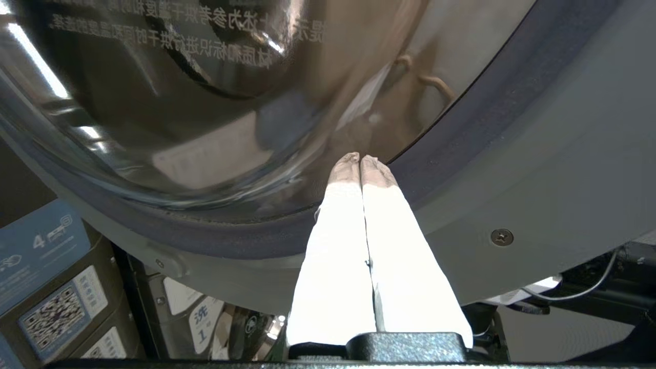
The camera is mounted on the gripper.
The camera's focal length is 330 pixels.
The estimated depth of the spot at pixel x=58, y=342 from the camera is 18 inches.
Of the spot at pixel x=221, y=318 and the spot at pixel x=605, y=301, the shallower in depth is the spot at pixel x=605, y=301.
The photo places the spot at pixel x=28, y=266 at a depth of 16 inches.
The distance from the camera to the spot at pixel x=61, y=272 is 18 inches.
